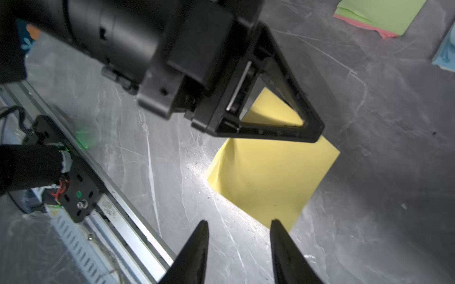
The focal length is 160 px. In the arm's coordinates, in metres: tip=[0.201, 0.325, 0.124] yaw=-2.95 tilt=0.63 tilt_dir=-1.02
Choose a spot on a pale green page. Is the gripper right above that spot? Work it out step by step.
Pale green page: pixel (391, 15)
Spot straight below the gripper: (244, 214)
Offset right in the picture ≈ 0.151 m
Offset up in the picture ≈ 0.187 m
Picture right, in the arm's axes = (cos(yaw), sin(yaw)) = (cos(-2.95), sin(-2.95)) = (-0.982, -0.190)
Picture up, in the arm's axes = (-sin(yaw), cos(yaw)) = (0.190, -0.982)
Move = offset right × picture right + offset up × picture up = 0.151 × (-0.982, -0.190) + 0.187 × (0.190, -0.982) = (-0.113, -0.212) m
New position = tip + move = (0.201, 0.325) + (-0.113, -0.212) = (0.088, 0.113) m
Distance to move = √((-0.113)² + (-0.212)²) = 0.240 m
Lined up (within 0.02 m)? 0.240 ≥ 0.02, so no
